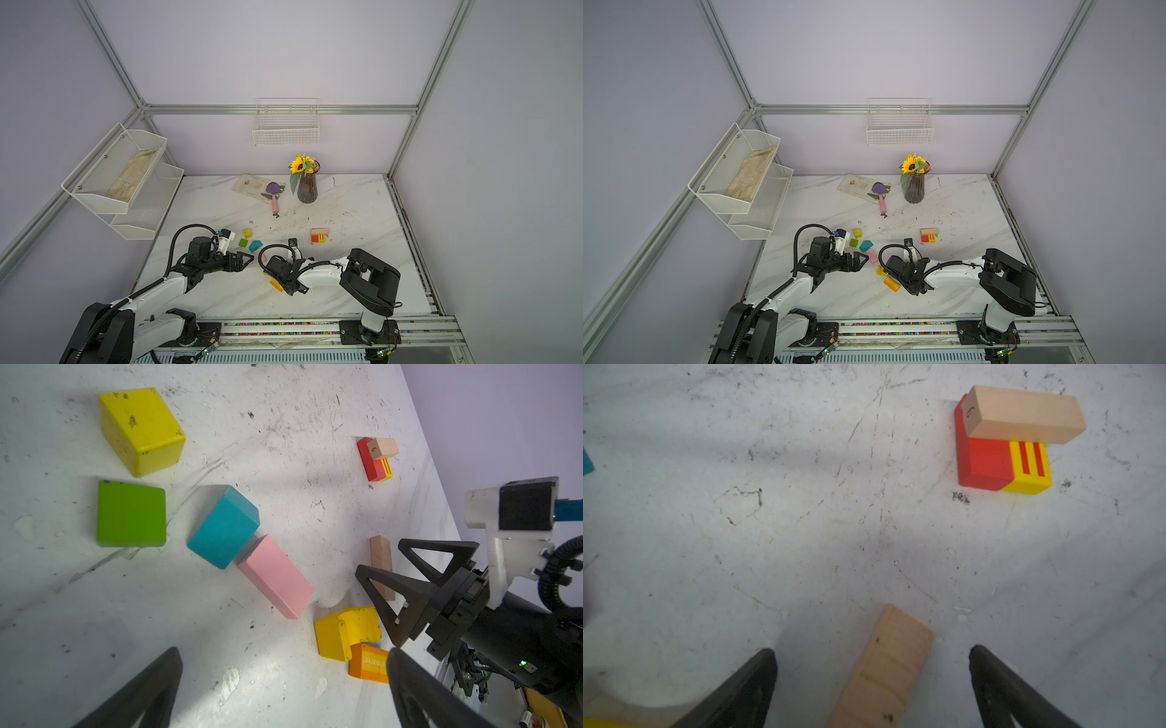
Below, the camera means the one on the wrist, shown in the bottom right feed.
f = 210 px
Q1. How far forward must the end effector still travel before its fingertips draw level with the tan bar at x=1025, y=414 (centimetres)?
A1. 8.0 cm.

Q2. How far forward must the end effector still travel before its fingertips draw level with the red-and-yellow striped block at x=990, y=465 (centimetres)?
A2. 7.3 cm.

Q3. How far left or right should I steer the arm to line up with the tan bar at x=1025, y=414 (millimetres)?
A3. 94 mm right.

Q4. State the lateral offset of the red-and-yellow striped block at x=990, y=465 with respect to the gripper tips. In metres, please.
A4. 0.077 m right.

